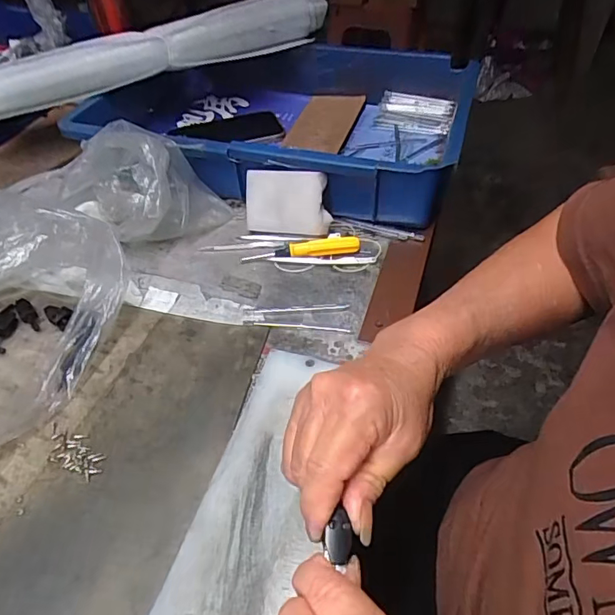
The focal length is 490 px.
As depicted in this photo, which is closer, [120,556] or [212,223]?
[120,556]

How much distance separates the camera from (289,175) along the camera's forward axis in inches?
18.68

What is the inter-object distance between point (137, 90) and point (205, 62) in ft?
0.295

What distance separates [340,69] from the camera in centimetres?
65.2

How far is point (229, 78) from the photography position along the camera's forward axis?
645 mm

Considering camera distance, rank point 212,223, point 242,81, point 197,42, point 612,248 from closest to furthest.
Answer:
point 612,248 < point 212,223 < point 197,42 < point 242,81

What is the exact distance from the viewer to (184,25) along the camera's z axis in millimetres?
561

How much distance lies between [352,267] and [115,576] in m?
0.309

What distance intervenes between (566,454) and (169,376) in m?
0.283

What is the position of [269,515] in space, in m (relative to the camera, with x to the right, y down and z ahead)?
(-0.024, 0.131, 0.305)

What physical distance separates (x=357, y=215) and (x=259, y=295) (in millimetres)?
141

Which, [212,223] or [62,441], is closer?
[62,441]

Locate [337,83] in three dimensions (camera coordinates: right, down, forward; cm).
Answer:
(4.2, -30.8, 67.0)

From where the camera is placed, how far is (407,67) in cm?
61.9

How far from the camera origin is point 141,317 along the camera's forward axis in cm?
42.9

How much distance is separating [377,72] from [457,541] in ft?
1.792

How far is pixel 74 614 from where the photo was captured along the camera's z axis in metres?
0.279

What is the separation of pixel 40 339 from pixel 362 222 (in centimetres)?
32.1

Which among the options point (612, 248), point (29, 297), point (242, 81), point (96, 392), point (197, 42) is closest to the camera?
point (612, 248)

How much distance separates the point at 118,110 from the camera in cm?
59.1

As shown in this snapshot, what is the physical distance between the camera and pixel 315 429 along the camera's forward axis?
235mm

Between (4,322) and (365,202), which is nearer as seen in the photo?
(4,322)

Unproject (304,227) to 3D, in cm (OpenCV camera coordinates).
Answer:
(-0.3, -7.8, 47.9)
